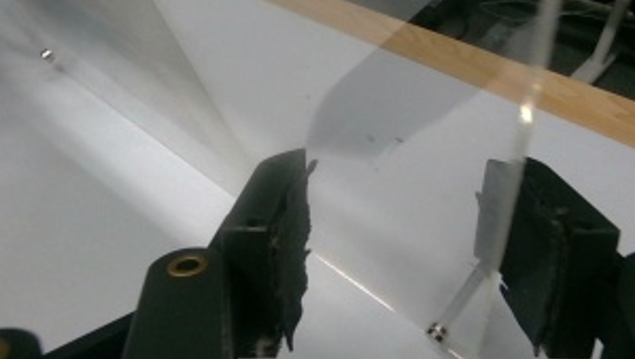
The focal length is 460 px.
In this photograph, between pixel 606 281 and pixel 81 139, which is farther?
pixel 81 139

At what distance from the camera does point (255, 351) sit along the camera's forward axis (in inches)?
3.29

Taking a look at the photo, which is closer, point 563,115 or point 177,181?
point 177,181

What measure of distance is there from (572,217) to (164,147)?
231 mm

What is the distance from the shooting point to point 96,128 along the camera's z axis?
280 mm

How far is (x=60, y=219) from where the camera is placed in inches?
9.02

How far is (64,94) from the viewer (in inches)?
12.08

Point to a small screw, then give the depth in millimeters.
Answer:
(440, 332), 179 millimeters

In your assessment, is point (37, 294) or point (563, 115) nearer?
point (37, 294)

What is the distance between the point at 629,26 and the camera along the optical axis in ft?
5.282

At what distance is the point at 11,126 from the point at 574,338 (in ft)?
1.019

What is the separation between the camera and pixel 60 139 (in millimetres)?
273

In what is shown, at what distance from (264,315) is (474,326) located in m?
0.127

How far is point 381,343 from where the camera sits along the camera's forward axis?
178 mm

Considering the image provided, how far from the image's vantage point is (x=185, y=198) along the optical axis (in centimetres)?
23.6

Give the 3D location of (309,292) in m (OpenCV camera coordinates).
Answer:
(-0.003, 0.047, 0.195)

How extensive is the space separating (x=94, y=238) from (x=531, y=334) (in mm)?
197

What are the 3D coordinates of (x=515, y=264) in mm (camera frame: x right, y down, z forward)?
(40, 17, 91)
